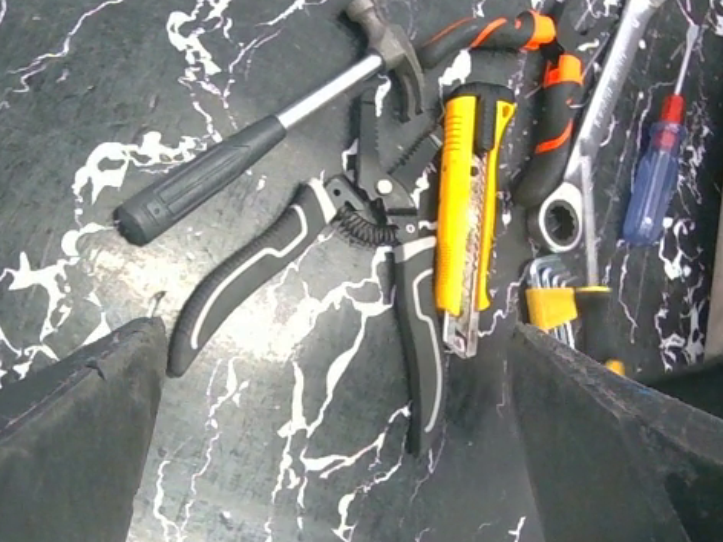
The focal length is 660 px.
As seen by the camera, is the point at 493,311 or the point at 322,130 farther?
the point at 493,311

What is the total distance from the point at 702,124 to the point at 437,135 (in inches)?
8.82

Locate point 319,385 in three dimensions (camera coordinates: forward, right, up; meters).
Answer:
(0.299, -0.019, -0.051)

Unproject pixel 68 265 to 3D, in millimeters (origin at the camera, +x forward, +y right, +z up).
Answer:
(255, -114, 2)

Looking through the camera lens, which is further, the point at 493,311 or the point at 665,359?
the point at 665,359

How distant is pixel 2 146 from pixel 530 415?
22.0 centimetres

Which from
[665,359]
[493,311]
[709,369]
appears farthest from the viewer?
[665,359]

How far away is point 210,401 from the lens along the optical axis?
27.6 centimetres

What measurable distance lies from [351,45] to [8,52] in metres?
0.155

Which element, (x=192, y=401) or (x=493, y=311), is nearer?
(x=192, y=401)

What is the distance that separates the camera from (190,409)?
0.272 m

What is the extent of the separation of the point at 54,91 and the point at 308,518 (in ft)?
0.683

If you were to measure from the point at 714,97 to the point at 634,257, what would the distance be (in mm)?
148

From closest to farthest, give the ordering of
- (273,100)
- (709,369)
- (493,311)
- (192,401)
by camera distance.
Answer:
(709,369)
(192,401)
(273,100)
(493,311)

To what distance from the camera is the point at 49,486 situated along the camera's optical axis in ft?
0.306

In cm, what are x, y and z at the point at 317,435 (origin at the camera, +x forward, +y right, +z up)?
(29.7, -2.0, -7.3)

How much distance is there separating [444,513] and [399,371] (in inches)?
2.88

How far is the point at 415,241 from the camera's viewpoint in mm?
320

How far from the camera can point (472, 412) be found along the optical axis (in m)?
0.337

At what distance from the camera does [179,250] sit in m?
0.276

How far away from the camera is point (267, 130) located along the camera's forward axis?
28.5cm

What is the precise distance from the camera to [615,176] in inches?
15.91

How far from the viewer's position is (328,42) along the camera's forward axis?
32.0cm
